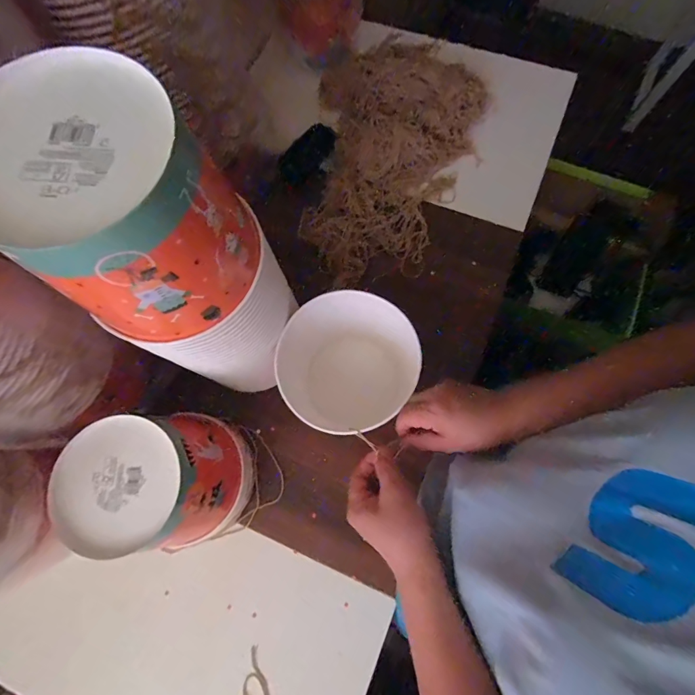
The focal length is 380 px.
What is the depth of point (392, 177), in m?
0.55
